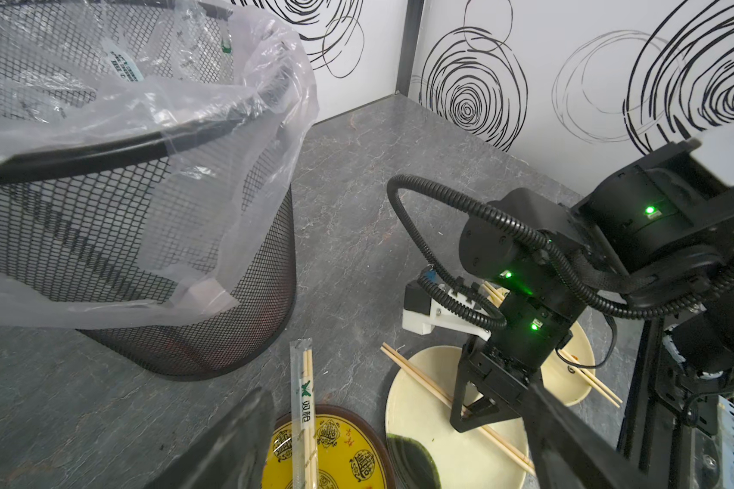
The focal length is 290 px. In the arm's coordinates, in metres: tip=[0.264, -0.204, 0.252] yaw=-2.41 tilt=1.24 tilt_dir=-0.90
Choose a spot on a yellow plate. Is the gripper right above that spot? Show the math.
Yellow plate: at (343, 458)
Spot straight below the gripper: (355, 482)
Error right in the image ~ -0.013 m
Error up in the image ~ 0.017 m
Image right, in the arm's axes = (cos(yaw), sin(yaw)) = (cos(-2.41), sin(-2.41)) = (-0.744, -0.668)
Image up, in the arm's axes = (-sin(yaw), cos(yaw)) = (0.668, -0.744)
Move = error right * image right + error up * image up = -0.013 * (-0.744, -0.668) + 0.017 * (0.668, -0.744) = (0.021, -0.004) m
Goal = tip + move = (0.264, -0.204) + (0.021, -0.004) = (0.285, -0.208) m
Distance to move = sqrt(0.021**2 + (-0.004)**2) = 0.021 m
Lined up (within 0.02 m)? 0.021 >= 0.02, so no
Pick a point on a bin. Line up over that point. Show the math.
Bin: at (75, 249)
Spot straight below the gripper: (355, 482)
Error right in the image ~ -0.151 m
Error up in the image ~ 0.061 m
Image right, in the arm's axes = (cos(yaw), sin(yaw)) = (cos(-2.41), sin(-2.41)) = (-0.744, -0.668)
Image up, in the arm's axes = (-sin(yaw), cos(yaw)) = (0.668, -0.744)
Move = error right * image right + error up * image up = -0.151 * (-0.744, -0.668) + 0.061 * (0.668, -0.744) = (0.153, 0.055) m
Goal = tip + move = (0.264, -0.204) + (0.153, 0.055) = (0.417, -0.149) m
Distance to move = sqrt(0.153**2 + 0.055**2) = 0.163 m
Lined up before moving (within 0.02 m)? 0.163 >= 0.02, so no
